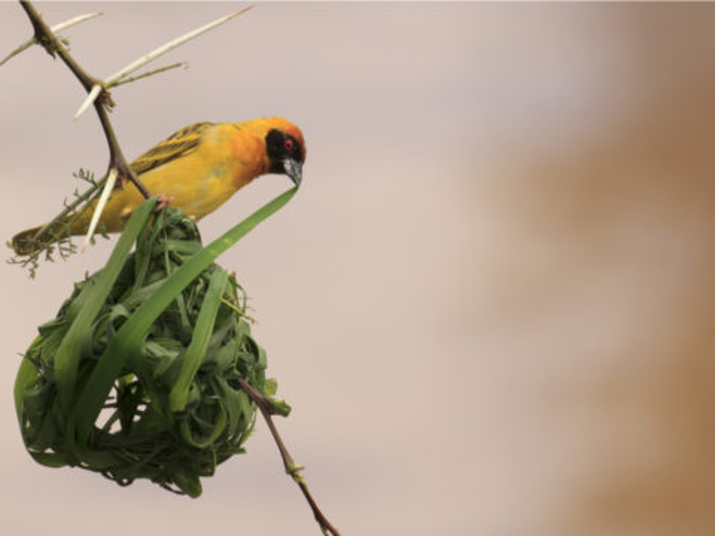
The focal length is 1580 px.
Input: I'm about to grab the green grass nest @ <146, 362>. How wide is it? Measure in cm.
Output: 13.2 cm.
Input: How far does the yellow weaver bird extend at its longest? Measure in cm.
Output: 13.9 cm.
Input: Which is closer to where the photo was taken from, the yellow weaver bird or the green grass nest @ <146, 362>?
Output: The green grass nest.
